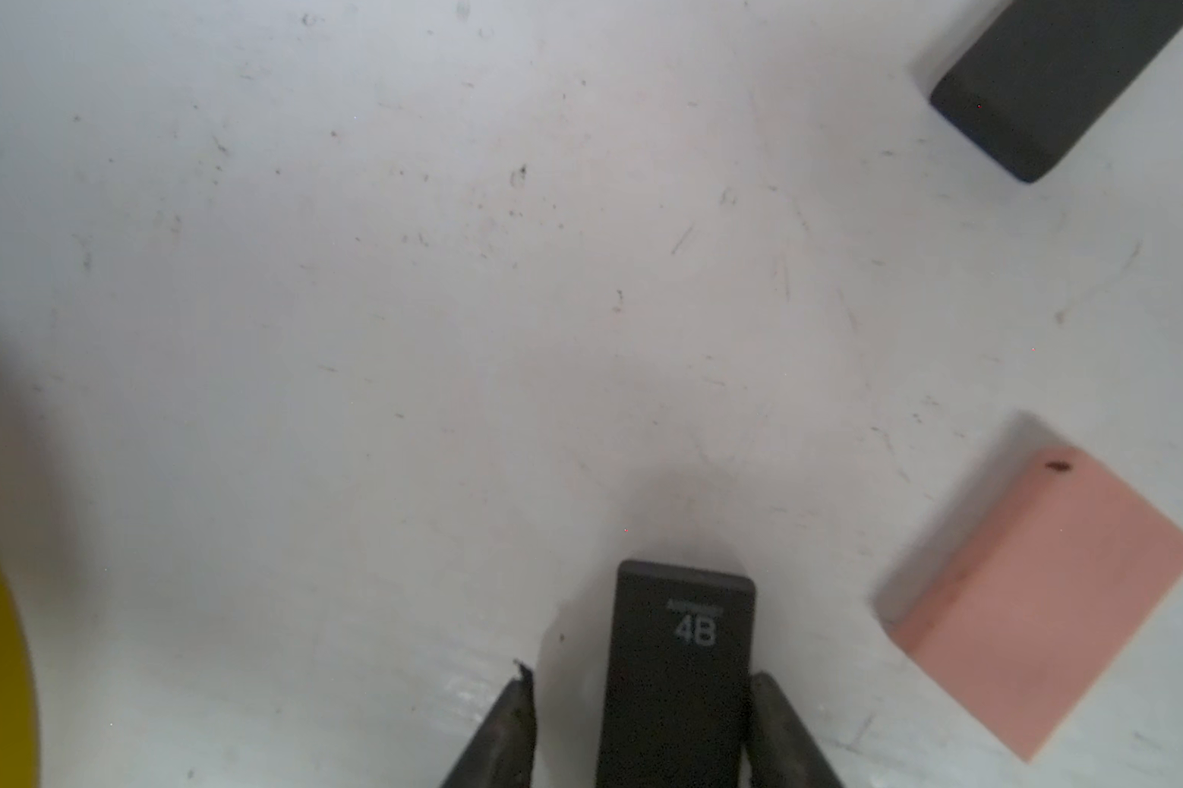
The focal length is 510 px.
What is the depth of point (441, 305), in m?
0.108
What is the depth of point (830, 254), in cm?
10.0
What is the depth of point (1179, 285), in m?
0.093
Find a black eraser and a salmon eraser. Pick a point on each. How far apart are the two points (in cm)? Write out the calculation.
Black eraser: pixel (676, 694), depth ≈ 9.1 cm
Salmon eraser: pixel (1071, 561), depth ≈ 8.4 cm
Difference across the image ≈ 6.9 cm
Depth difference = 9.1 - 8.4 = 0.7 cm
Total distance = √(difference across the image² + depth difference²) = √(6.9² + 0.7²) = 6.9 cm
